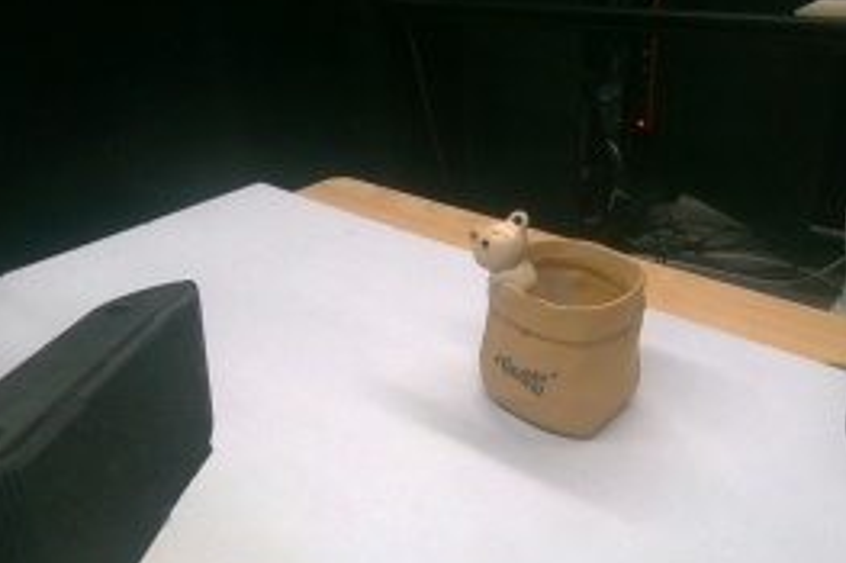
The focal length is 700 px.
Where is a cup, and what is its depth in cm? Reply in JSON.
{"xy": [561, 339], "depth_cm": 32.6}
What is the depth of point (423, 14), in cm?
142.5
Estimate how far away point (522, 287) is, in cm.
34.1
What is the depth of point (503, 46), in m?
1.515
